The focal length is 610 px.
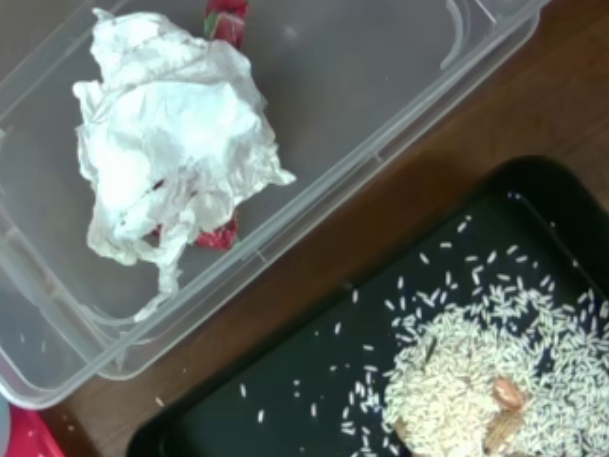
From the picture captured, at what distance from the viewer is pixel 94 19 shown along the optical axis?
35.7cm

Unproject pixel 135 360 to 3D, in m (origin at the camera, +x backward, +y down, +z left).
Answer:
(-0.340, 0.077, 0.098)

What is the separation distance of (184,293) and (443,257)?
6.23 inches

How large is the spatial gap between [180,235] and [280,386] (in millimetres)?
104

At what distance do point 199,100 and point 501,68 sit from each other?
0.565ft

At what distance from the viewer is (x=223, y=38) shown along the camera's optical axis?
1.064 feet

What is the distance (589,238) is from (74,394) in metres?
0.297

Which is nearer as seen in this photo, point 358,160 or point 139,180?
point 358,160

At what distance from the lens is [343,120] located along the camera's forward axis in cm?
35.8

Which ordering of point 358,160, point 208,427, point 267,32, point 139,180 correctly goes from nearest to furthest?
1. point 358,160
2. point 139,180
3. point 208,427
4. point 267,32

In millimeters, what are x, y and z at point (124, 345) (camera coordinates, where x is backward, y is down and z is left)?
(-254, 51, 78)

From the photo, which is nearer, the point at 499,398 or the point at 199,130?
the point at 199,130

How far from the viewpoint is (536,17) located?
35.4cm

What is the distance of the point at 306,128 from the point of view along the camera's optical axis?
358mm

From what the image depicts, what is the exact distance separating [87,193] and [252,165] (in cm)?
10.3

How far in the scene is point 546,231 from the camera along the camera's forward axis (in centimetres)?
35.2

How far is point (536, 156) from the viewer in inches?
12.97

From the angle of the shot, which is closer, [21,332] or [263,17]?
[21,332]

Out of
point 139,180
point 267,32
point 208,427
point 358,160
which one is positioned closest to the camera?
point 358,160

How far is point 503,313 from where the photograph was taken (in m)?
0.347

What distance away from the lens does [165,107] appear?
0.305 metres

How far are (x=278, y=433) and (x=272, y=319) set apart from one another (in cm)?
6.5

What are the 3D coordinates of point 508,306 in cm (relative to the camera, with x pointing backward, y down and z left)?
(-34.8, 4.3, -10.9)
